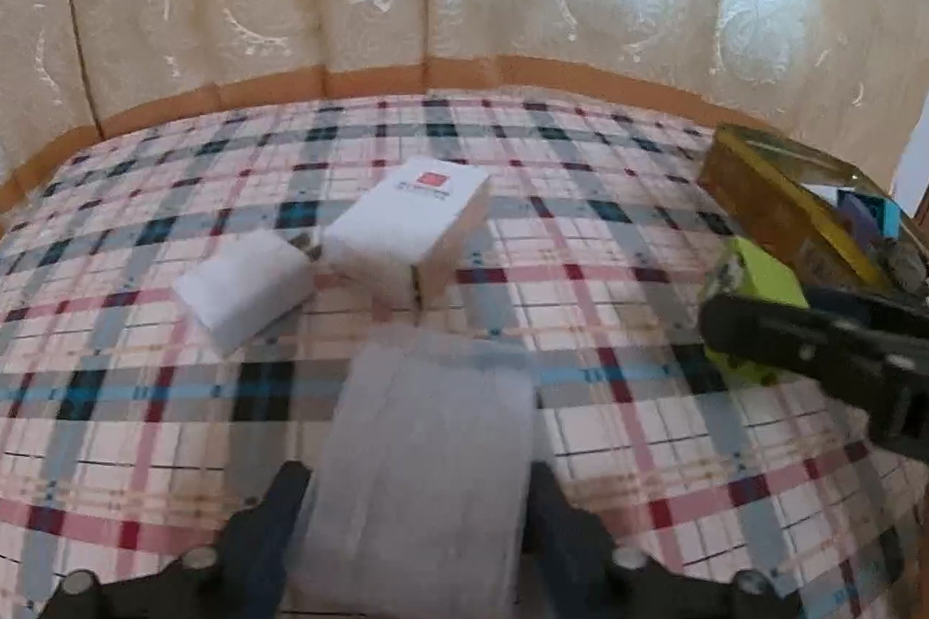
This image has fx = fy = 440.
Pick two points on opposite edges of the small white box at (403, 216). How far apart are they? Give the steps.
Real size: about 4.7 cm
Opposite edges: (366, 192), (460, 253)
Size in the image = sqrt((460 - 366)^2 + (253 - 192)^2) = 112 px
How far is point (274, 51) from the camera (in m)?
0.293
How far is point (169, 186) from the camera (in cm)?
24.3
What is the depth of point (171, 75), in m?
0.286
